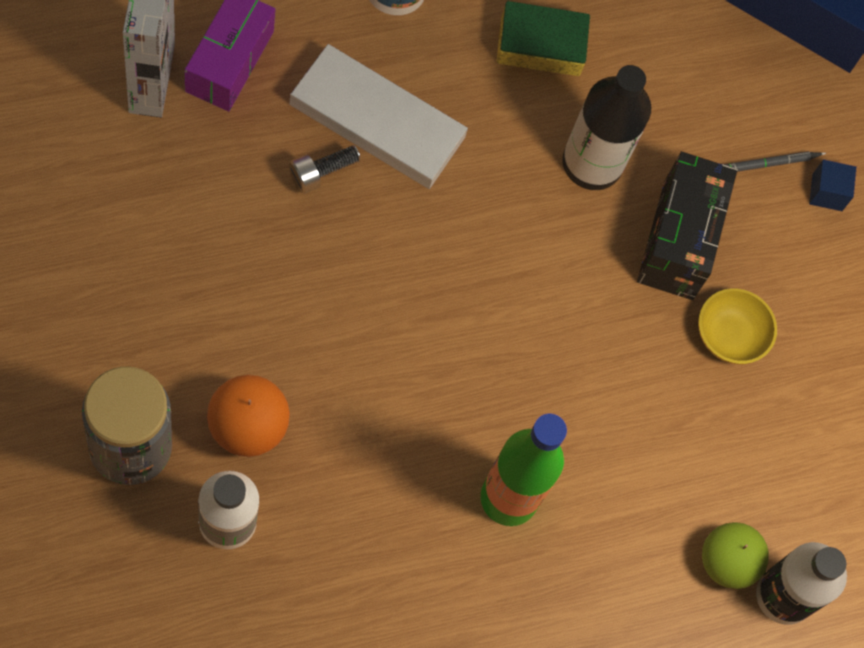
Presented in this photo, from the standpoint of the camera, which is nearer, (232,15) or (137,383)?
(137,383)

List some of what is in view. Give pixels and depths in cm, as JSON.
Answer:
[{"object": "bottle", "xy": [801, 583], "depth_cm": 174.3}]

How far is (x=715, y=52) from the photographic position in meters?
2.069

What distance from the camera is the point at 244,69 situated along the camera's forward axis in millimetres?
1947

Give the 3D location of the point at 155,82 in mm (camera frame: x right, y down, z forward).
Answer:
(-284, -249, 1884)

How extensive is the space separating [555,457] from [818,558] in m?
0.269

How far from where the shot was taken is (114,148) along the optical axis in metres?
1.939

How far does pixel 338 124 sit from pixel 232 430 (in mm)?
375

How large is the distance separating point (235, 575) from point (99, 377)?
244 millimetres

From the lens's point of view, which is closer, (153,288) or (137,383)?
(137,383)

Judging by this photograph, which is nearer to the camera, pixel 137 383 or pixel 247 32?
pixel 137 383

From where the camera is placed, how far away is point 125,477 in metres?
1.781

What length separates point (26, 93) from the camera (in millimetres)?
1950

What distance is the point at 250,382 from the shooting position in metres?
1.793

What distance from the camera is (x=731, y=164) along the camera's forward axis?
2009 millimetres

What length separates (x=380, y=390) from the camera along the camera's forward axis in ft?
6.165

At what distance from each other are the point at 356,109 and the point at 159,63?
227 mm

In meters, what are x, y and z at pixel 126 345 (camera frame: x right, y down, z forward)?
(-0.310, 0.022, 1.864)
